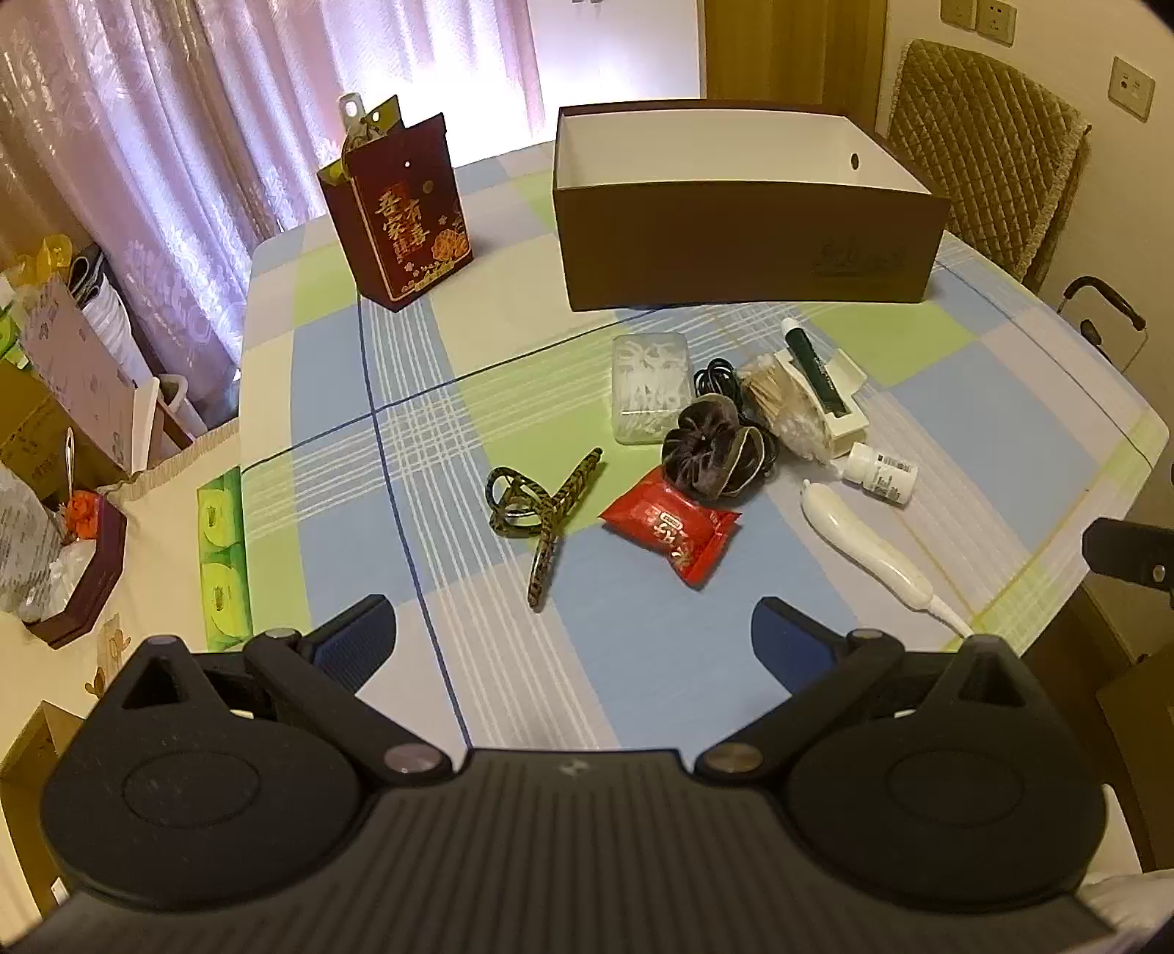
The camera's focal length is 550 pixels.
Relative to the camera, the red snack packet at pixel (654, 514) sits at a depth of 30.3 cm.
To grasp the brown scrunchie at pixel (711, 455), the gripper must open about 5.9 cm.
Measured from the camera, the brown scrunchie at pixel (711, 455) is 30.3 cm away.
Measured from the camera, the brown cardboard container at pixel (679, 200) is 37.1 cm away.
